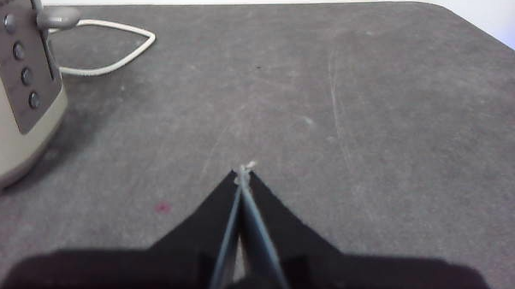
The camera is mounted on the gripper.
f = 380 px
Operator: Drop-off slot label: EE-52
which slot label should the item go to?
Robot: EE-52
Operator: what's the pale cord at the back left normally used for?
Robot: Probably carrying power or a signal
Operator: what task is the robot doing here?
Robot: Not clear from this frame; the gripper is just over a bare patch of table, not visibly holding anything.
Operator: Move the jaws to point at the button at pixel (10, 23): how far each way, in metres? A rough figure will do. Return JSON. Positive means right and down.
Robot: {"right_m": -0.17, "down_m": -0.03}
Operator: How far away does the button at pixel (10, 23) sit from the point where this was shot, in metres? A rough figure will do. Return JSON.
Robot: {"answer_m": 0.27}
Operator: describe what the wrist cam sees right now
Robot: A mostly bare, dark grey tabletop with some scuffs and a small reddish mark. Part of a beige device with a darker panel of round knobs or buttons sits at the left edge, with a light-coloured cord behind it. The dark gripper comes in from the bottom of the frame.
